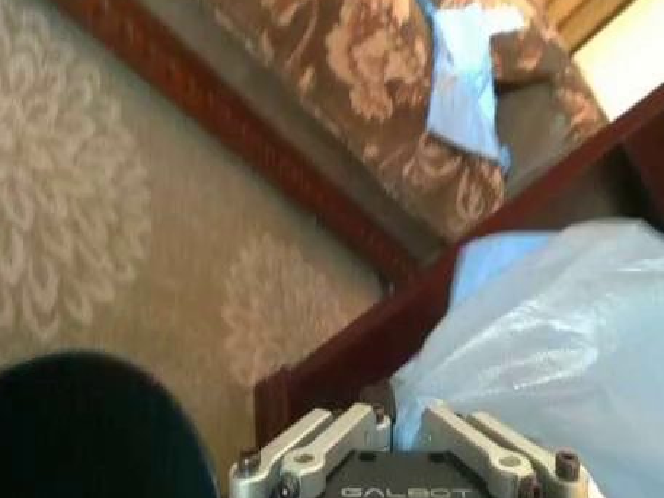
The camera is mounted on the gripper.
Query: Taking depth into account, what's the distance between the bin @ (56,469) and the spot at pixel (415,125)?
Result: 69.9 cm.
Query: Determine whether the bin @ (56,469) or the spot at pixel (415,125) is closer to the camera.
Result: The bin @ (56,469).
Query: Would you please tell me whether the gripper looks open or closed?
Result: It looks at least partly open.
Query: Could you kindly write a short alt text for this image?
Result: A robot gripper beside pale blue plastic-like material, above wooden furniture and a floral carpet.
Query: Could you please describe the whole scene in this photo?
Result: The photo looks down at a beige carpet with a pale floral pattern, beside dark reddish-brown wooden furniture and brown floral fabric. Light blue, plastic-like material lies at the right, and another light blue item rests on the floral fabric. A dark rounded object is at the lower left, and a metal gripper is at the bottom edge.
